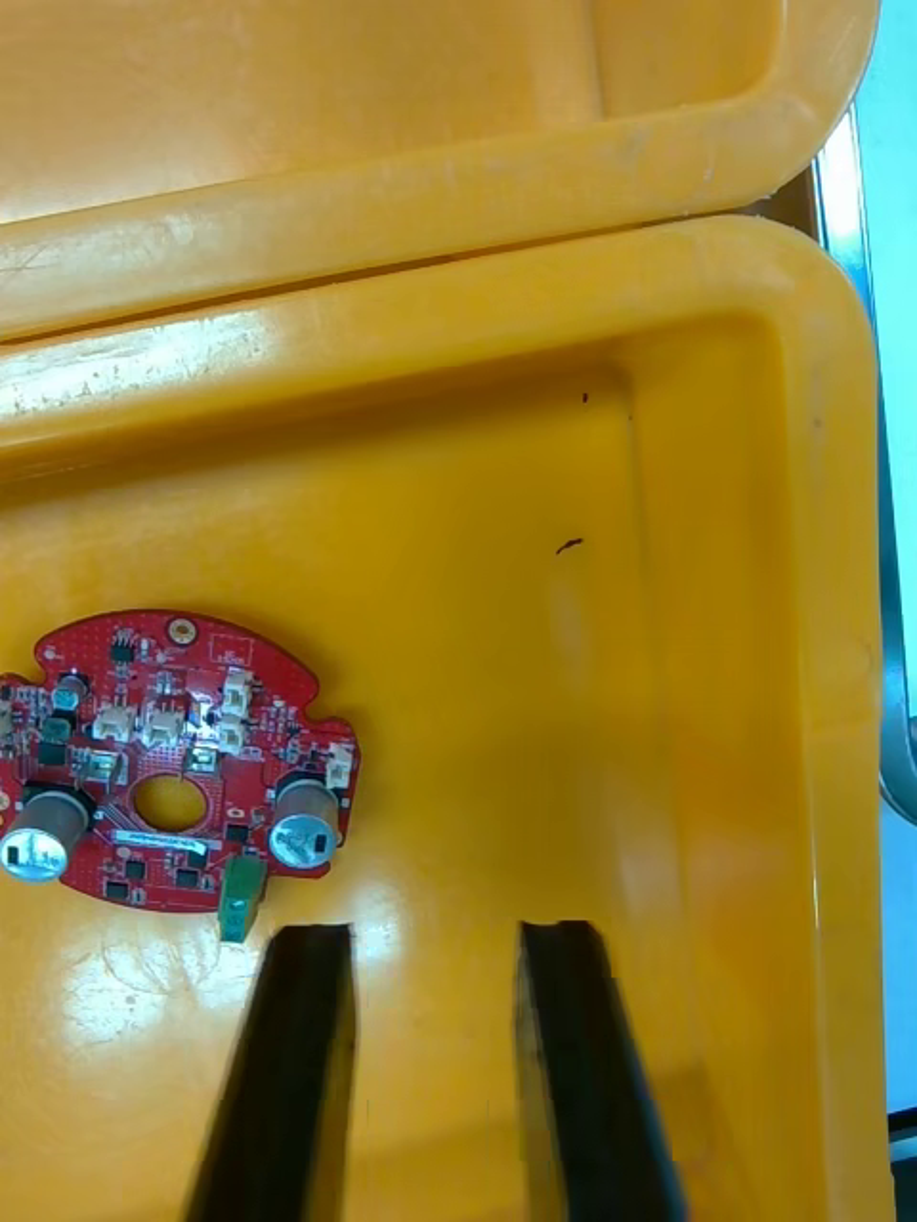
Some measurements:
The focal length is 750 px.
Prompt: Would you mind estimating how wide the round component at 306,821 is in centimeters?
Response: Something like 1.4 cm.

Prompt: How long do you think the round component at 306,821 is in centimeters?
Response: 2.1 cm or so.

